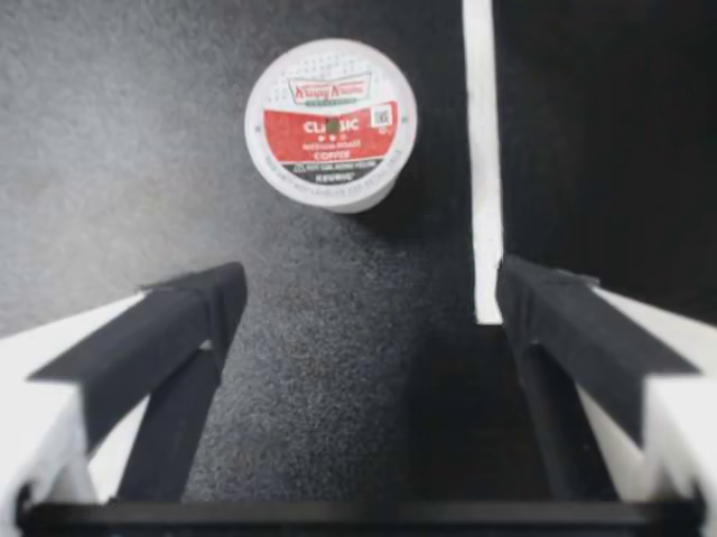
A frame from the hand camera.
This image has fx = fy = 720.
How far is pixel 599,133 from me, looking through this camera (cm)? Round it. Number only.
23

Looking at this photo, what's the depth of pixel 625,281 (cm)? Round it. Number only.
23

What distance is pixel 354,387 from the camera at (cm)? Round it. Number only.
23

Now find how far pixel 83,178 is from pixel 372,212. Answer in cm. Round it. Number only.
10

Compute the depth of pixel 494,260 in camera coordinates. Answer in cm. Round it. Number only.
23

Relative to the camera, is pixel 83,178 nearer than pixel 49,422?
No

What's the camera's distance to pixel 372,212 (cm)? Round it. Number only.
24

